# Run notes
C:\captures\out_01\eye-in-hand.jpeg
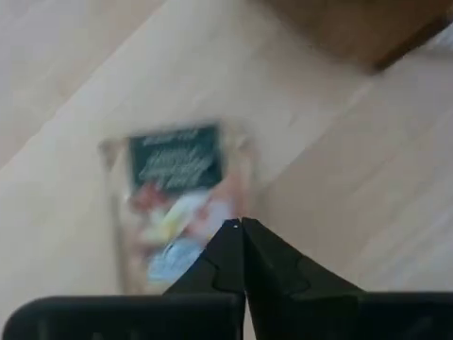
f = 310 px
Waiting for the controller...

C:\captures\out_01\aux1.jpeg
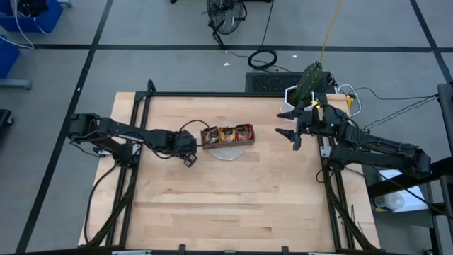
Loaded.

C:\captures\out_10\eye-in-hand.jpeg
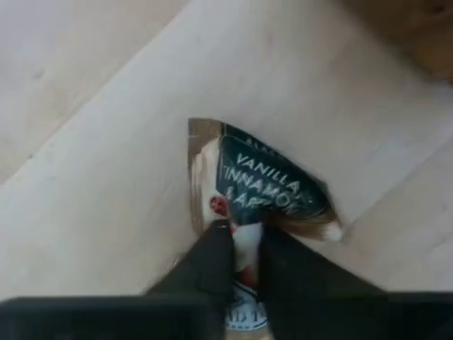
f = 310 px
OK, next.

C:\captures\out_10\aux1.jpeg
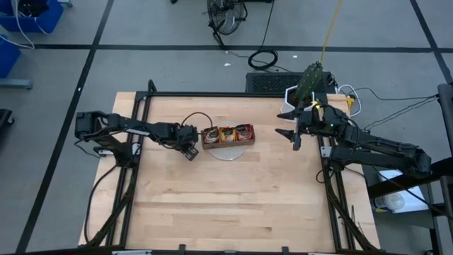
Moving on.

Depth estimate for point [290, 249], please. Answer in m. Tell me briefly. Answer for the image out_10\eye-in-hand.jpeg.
Estimated at 0.078 m.

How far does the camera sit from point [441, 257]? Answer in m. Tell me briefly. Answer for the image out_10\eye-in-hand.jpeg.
It's about 0.093 m away.

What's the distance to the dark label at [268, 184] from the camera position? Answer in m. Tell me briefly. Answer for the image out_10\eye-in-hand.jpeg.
Maybe 0.086 m.

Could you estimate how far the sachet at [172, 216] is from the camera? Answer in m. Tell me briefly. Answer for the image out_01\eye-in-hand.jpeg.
Estimated at 0.135 m.

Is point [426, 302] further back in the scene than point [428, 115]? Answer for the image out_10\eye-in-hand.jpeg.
No

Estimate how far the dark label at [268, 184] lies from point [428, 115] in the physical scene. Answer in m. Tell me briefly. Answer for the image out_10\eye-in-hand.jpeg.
Estimated: 0.047 m.

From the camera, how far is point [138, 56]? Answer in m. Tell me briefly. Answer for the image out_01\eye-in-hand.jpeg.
Roughly 0.133 m.

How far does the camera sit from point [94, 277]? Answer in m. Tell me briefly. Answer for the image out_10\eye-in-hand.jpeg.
Maybe 0.093 m.

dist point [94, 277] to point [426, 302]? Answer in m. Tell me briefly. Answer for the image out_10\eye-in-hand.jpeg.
That's roughly 0.087 m.

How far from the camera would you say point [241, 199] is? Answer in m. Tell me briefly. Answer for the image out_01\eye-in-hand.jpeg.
I'd estimate 0.134 m.

